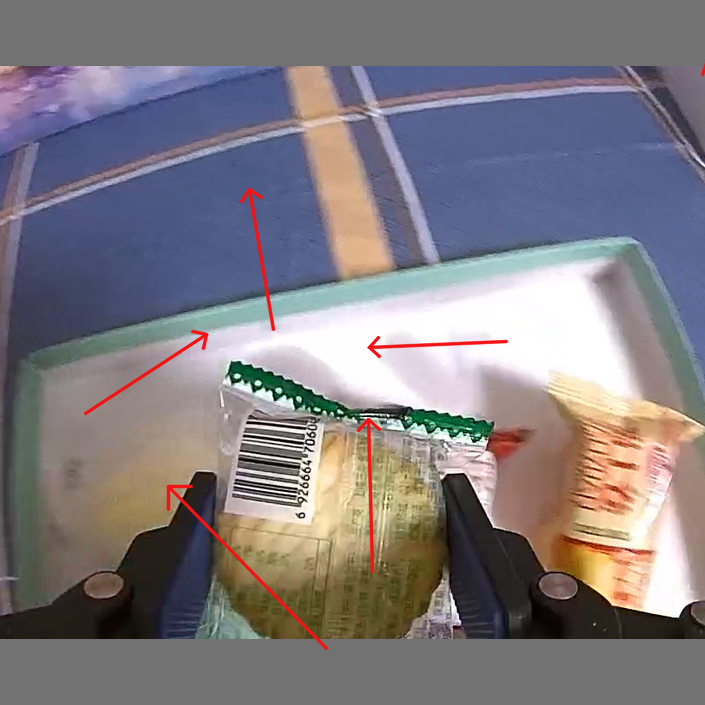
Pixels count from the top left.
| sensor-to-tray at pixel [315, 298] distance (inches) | 8.6 |
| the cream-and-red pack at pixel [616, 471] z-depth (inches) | 6.4 |
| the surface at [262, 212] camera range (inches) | 10.5 |
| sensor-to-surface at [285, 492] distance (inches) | 4.2 |
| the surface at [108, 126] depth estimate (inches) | 12.1 |
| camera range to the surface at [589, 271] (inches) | 9.2 |
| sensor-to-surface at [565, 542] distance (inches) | 6.5 |
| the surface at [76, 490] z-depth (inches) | 8.1 |
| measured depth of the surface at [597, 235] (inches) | 10.0 |
